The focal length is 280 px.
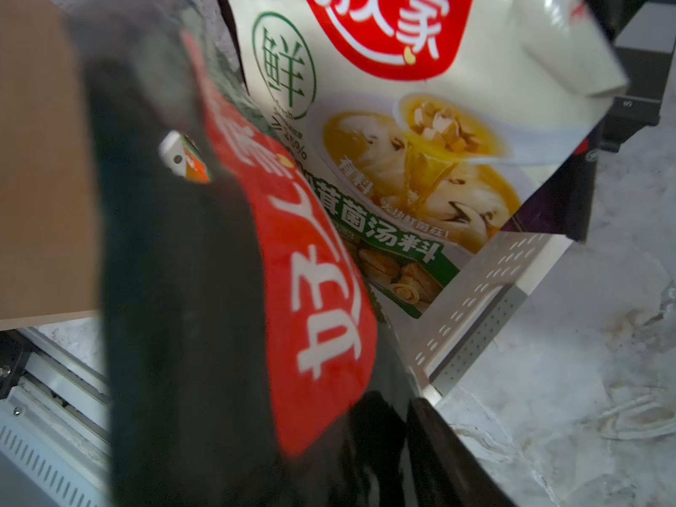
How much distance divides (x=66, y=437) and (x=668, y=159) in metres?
0.661

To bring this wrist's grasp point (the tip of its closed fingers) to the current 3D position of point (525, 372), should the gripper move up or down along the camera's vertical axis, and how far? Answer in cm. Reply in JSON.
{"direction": "down", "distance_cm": 4.4}

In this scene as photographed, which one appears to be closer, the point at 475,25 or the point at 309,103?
the point at 475,25

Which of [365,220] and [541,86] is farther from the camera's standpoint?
[365,220]

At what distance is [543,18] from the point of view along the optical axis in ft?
0.249

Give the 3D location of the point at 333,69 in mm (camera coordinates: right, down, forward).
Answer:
(-2, -76, 125)

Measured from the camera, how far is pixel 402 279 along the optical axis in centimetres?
22.2

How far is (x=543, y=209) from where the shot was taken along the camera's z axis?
143 mm

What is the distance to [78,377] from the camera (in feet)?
1.101

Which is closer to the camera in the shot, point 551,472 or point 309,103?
point 309,103

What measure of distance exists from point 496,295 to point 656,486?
0.190m

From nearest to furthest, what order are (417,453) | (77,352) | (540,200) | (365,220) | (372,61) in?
1. (417,453)
2. (372,61)
3. (540,200)
4. (365,220)
5. (77,352)

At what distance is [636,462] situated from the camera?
219 mm

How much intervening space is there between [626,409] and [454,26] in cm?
29.4

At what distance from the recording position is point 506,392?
24.4 centimetres

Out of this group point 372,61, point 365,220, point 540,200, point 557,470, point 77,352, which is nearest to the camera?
point 372,61

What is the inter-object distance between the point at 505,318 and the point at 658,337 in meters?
0.158

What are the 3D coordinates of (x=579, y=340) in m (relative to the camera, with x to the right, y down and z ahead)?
(0.201, 0.067, 0.238)

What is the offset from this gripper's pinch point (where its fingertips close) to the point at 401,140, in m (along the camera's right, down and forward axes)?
(0.030, -0.099, 0.037)

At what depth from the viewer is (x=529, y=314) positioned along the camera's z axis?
0.249 m

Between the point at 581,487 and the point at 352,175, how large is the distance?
285 millimetres

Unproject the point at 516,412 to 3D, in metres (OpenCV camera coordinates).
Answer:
(0.150, 0.124, 0.240)

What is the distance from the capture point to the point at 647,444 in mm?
220

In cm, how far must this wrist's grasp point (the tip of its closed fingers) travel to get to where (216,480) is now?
5.8

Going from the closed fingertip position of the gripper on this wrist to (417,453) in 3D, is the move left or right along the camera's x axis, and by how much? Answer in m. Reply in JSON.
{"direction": "right", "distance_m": 0.024}

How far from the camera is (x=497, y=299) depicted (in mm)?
187

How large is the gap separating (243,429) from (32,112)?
25.7 centimetres
